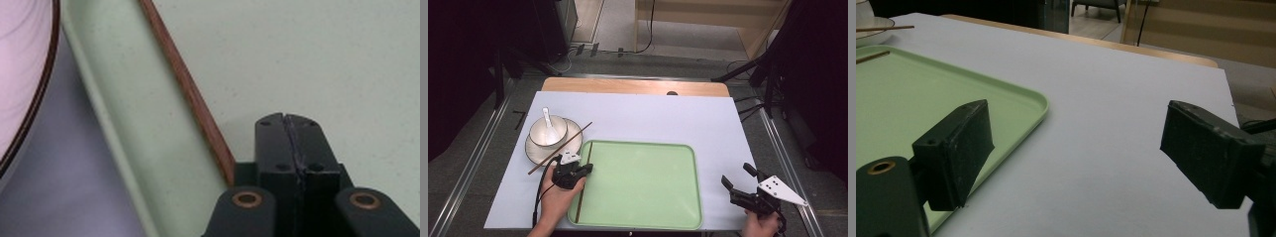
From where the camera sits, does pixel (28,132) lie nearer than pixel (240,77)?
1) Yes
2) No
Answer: 1
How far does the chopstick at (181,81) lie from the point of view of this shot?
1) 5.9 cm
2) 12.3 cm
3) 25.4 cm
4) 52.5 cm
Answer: 2
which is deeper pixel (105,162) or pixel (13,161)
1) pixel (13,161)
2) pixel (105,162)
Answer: 2
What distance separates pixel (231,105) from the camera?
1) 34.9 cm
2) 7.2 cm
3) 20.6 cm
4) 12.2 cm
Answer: 4
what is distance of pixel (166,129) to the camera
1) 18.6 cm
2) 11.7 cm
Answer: 2
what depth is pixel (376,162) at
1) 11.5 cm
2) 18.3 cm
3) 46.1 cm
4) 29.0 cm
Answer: 1
